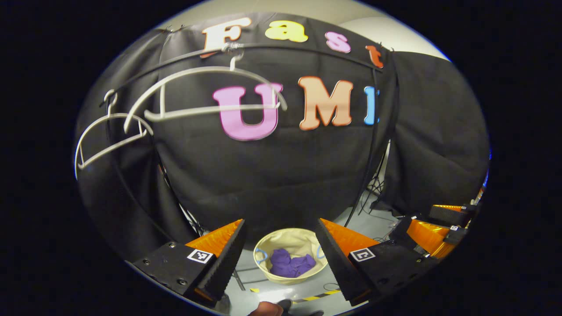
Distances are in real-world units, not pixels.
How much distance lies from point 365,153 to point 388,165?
470 millimetres

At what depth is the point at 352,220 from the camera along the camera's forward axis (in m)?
1.101

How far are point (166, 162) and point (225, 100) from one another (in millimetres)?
440

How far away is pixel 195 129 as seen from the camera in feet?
1.711

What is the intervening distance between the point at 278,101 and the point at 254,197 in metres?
0.550

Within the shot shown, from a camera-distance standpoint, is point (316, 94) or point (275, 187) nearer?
point (316, 94)

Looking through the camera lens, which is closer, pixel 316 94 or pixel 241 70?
pixel 241 70

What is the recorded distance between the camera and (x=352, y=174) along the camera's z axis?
80.7 cm

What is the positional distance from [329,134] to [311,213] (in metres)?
0.605

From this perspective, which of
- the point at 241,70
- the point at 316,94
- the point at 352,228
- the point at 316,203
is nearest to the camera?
the point at 241,70

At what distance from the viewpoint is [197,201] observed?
0.630 metres

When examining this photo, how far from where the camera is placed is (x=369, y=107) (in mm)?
666

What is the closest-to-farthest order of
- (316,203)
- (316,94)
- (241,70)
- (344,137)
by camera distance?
1. (241,70)
2. (316,94)
3. (344,137)
4. (316,203)

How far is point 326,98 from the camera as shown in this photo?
576 millimetres

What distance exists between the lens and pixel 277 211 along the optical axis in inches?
31.18

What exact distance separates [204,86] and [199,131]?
0.227 meters

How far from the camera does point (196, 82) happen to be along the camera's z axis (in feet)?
1.443

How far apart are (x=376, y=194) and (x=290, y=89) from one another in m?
1.446

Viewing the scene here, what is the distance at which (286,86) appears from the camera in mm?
532

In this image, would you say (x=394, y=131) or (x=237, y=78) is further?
(x=394, y=131)

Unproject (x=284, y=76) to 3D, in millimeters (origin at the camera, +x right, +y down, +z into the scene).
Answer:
(17, -419, 511)

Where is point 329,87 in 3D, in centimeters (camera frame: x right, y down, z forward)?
(23.6, -40.5, 56.6)

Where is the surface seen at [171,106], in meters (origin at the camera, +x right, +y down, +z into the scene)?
(-0.488, -0.276, 0.442)
